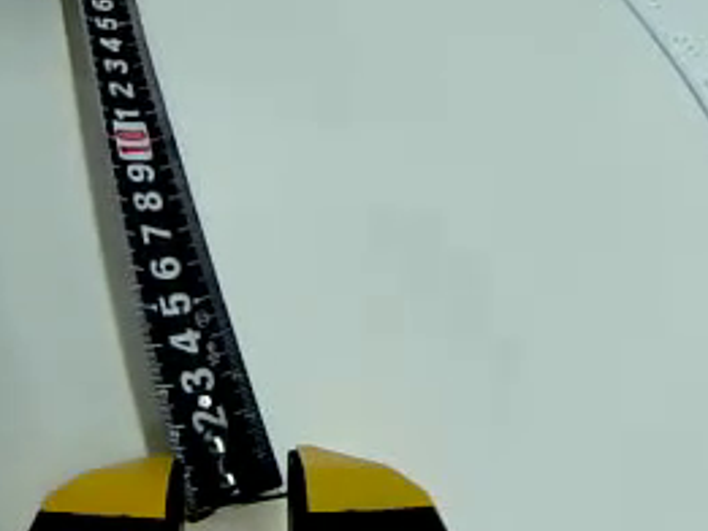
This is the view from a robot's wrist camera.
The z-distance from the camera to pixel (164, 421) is 122 millimetres.
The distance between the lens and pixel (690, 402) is 201 millimetres.
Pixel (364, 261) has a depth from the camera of 172 millimetres.
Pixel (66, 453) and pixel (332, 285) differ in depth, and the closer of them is pixel (66, 453).
